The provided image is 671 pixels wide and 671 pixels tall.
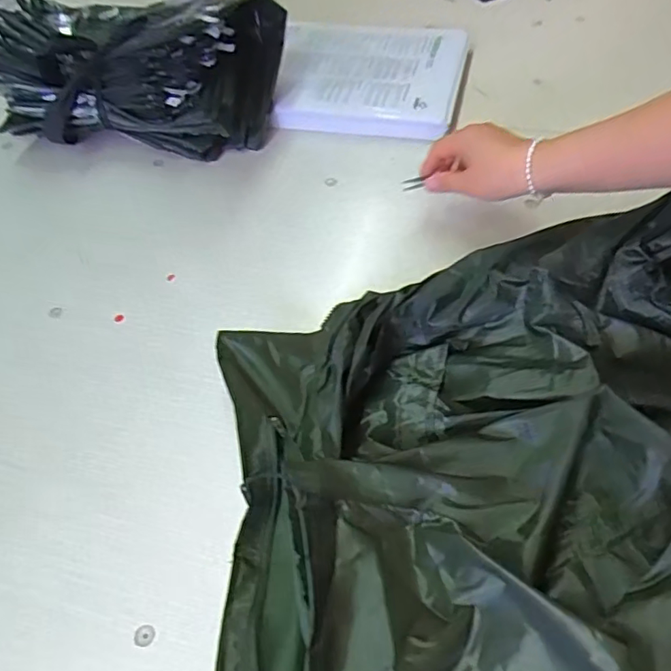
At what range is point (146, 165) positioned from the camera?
0.681m

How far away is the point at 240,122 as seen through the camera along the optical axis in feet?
2.223

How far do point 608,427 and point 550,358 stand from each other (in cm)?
7.4

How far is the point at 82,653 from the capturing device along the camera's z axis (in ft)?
1.193

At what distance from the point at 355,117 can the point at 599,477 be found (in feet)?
1.632

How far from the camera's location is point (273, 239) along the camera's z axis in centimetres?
58.4

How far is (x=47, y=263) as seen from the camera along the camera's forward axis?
0.598 m

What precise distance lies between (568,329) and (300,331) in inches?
9.24

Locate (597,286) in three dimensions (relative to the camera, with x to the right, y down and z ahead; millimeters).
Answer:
(216, -40, 444)

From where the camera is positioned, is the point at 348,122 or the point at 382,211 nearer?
the point at 382,211

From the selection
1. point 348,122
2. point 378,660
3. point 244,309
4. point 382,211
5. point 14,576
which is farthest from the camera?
point 348,122

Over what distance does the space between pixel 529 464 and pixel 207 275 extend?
1.180 ft

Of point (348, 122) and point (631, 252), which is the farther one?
point (348, 122)

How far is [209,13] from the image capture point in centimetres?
56.9

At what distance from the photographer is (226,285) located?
550mm

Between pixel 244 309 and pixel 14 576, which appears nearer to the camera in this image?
pixel 14 576

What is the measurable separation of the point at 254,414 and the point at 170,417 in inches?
3.75

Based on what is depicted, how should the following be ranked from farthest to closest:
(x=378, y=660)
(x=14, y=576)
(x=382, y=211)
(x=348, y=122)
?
(x=348, y=122) → (x=382, y=211) → (x=14, y=576) → (x=378, y=660)

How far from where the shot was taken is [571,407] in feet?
1.235

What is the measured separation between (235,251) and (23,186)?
13.06 inches

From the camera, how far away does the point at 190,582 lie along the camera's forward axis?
38.6cm

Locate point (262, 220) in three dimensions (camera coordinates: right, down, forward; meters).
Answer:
(-0.080, -0.125, 0.600)

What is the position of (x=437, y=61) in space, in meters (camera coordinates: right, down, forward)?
(0.132, -0.351, 0.713)
